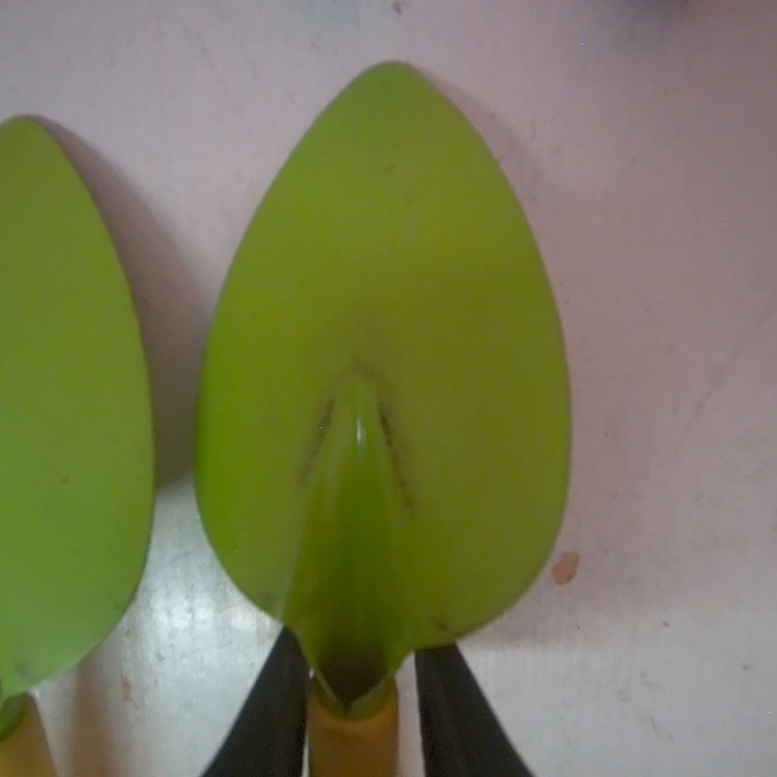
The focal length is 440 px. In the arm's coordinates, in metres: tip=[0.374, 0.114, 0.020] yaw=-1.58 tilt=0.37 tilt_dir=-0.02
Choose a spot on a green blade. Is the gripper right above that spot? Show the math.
Green blade: pixel (344, 559)
Going straight down, the gripper lands at: (362, 636)
Offset right in the image ≈ -0.003 m
Offset up in the image ≈ 0.026 m
Image right, in the arm's axes = (cos(yaw), sin(yaw)) = (cos(-1.58), sin(-1.58)) = (-0.009, -1.000)
Image up, in the arm's axes = (-sin(yaw), cos(yaw)) = (1.000, -0.009)
Move = offset right × image right + offset up × image up = -0.003 × (-0.009, -1.000) + 0.026 × (1.000, -0.009) = (0.026, 0.003) m
New position = tip + move = (0.374, 0.114) + (0.026, 0.003) = (0.400, 0.117) m
Length of the move = √(0.026² + 0.003²) = 0.026 m
Lined up (within 0.02 m)? 0.026 ≥ 0.02, so no
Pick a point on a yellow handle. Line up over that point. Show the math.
Yellow handle: pixel (353, 748)
Going straight down, the gripper lands at: (362, 636)
Offset right in the image ≈ -0.002 m
Offset up in the image ≈ -0.005 m
Image right, in the arm's axes = (cos(yaw), sin(yaw)) = (cos(-1.58), sin(-1.58)) = (-0.009, -1.000)
Image up, in the arm's axes = (-sin(yaw), cos(yaw)) = (1.000, -0.009)
Move = offset right × image right + offset up × image up = -0.002 × (-0.009, -1.000) + (-0.005) × (1.000, -0.009) = (-0.005, 0.002) m
New position = tip + move = (0.374, 0.114) + (-0.005, 0.002) = (0.369, 0.116) m
Length of the move = √((-0.005)² + 0.002²) = 0.005 m
Lined up before the move (within 0.02 m)? 0.005 < 0.02, so yes
